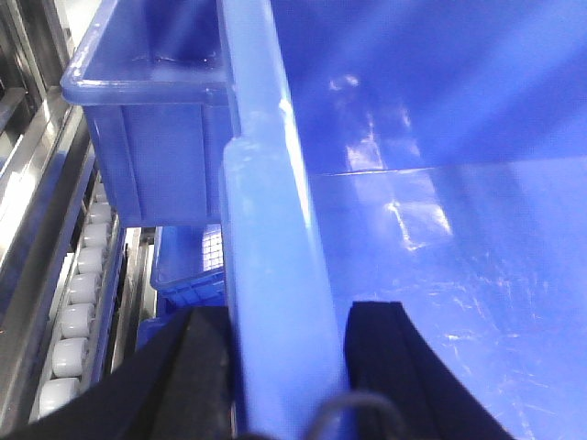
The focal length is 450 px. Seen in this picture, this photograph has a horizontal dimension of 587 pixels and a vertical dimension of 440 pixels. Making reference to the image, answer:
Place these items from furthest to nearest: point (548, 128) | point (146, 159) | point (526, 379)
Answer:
point (146, 159) → point (548, 128) → point (526, 379)

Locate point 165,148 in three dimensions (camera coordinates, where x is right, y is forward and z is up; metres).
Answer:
(-0.107, 0.419, 0.048)

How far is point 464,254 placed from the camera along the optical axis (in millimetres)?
316

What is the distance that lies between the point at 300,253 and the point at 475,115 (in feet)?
0.830

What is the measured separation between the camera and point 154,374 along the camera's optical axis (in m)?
0.082

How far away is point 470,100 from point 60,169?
1.519 feet

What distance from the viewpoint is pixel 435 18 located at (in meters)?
0.252

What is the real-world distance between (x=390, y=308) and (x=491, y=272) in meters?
0.242

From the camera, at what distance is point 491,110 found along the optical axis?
31.2 centimetres

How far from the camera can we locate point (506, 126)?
0.328m

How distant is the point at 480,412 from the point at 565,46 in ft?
0.874

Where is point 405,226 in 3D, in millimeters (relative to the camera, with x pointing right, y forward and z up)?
(89, 323, -19)

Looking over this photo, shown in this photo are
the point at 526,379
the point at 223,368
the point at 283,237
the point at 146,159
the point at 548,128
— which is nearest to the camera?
the point at 223,368

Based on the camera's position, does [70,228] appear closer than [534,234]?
No

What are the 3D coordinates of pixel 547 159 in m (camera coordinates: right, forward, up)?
(0.209, 0.360, 0.033)

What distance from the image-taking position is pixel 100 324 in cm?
45.2

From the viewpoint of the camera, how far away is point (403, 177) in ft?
1.153

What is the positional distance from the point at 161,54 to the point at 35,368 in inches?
22.02

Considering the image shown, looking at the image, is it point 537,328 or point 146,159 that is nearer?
point 537,328

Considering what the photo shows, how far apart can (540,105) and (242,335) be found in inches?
11.77

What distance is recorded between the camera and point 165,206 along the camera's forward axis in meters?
0.506

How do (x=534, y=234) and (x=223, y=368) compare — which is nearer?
(x=223, y=368)

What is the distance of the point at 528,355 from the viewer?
0.915ft
